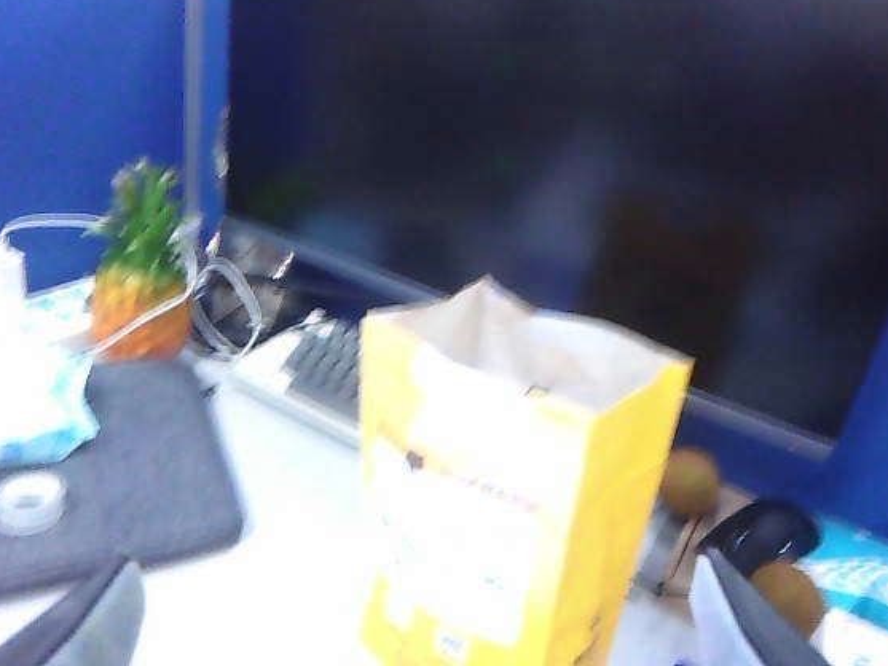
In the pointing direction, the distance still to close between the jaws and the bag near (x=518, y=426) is 209 millimeters.
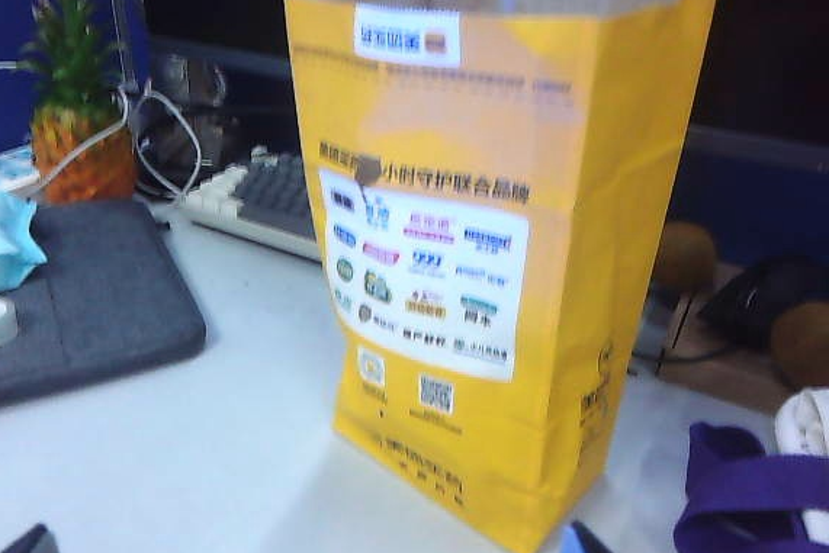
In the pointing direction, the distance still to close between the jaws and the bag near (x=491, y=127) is 192 millimeters.
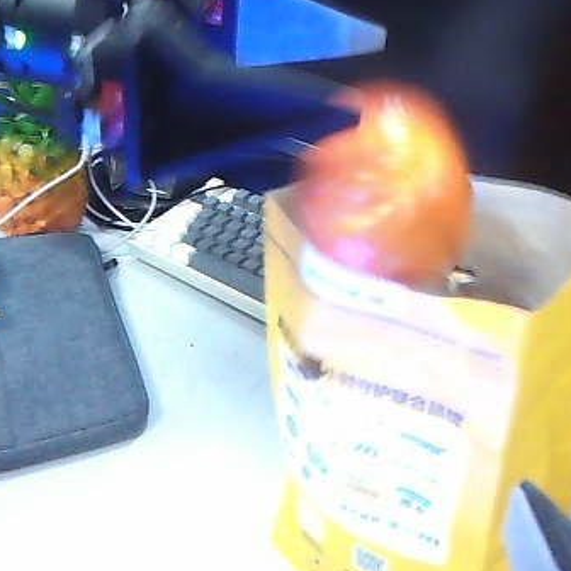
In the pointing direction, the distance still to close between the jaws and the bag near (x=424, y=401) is 189 millimeters.
